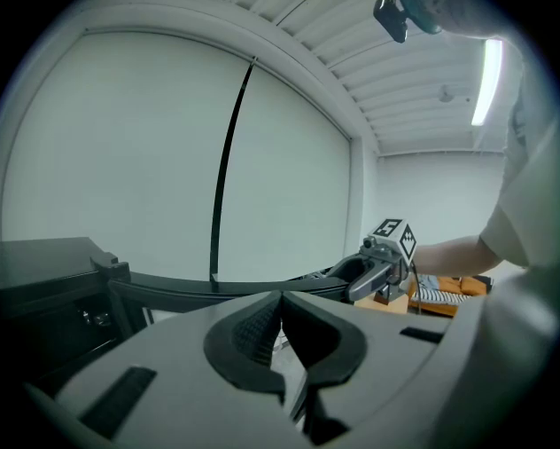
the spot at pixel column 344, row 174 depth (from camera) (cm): 176
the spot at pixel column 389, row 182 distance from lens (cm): 227
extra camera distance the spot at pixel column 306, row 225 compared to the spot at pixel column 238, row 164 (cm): 45
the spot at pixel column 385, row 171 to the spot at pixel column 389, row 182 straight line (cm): 25
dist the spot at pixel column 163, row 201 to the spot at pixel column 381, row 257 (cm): 94
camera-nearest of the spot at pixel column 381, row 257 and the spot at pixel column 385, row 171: spot at pixel column 381, row 257
